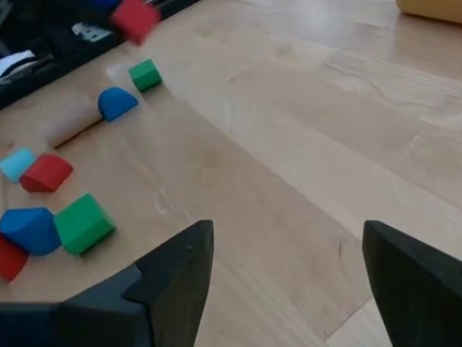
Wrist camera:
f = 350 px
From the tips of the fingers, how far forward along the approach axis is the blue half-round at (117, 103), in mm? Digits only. 274
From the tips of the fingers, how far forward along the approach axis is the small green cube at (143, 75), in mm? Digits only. 302
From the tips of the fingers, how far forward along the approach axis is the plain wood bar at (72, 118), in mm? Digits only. 258
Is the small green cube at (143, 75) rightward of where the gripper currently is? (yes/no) No
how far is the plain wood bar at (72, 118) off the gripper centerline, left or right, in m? 0.200 left
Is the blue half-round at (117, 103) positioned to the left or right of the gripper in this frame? left
